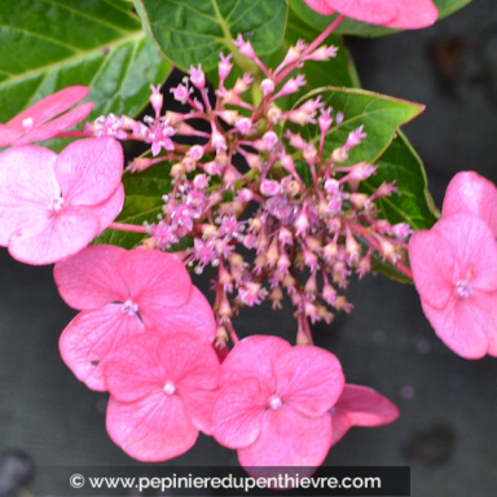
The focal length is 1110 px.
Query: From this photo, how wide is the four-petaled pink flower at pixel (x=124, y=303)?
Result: Approximately 1.5 inches
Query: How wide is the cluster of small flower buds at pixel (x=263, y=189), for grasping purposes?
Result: Approximately 3.0 inches
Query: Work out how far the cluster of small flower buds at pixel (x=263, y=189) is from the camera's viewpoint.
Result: Approximately 11.3 inches
